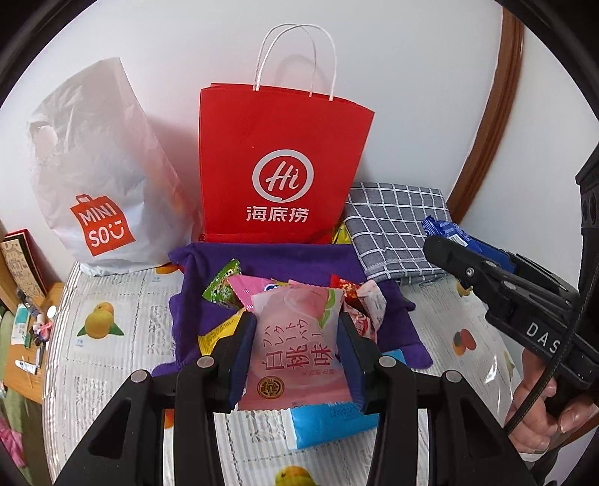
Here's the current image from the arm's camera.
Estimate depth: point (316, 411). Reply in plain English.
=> 18.9 cm from the camera.
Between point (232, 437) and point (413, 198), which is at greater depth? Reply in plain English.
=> Point (413, 198), I'd say.
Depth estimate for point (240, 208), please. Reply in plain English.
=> It's about 32.7 cm away.
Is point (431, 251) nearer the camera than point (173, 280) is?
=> Yes.
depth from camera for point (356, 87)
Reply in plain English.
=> Roughly 33.2 cm.
